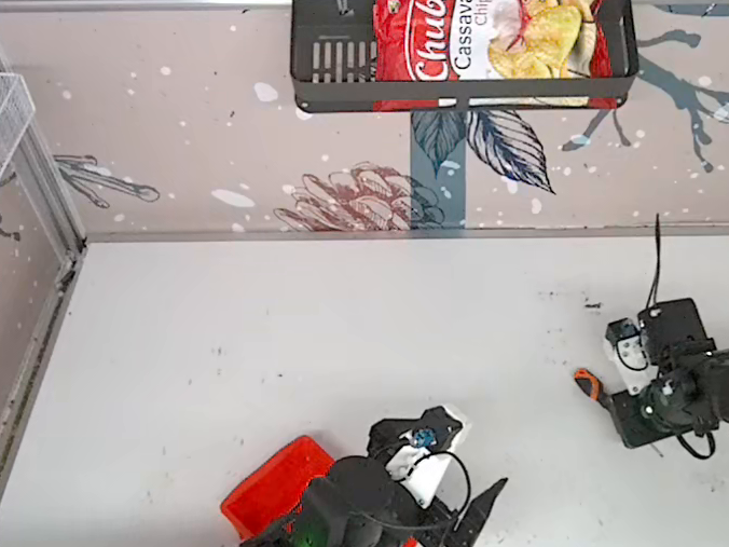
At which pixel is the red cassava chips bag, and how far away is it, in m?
(443, 15), 0.892 m
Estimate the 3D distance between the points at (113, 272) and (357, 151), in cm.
42.7
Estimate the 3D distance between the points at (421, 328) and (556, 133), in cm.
35.2
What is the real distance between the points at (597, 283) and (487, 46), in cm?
43.6
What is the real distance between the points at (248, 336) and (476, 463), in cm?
37.3
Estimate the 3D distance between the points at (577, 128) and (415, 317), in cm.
36.4
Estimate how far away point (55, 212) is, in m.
1.208
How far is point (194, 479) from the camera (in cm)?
96.8
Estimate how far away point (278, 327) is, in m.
1.120
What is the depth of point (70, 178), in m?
1.190
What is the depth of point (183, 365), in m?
1.080
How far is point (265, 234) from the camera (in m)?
1.270
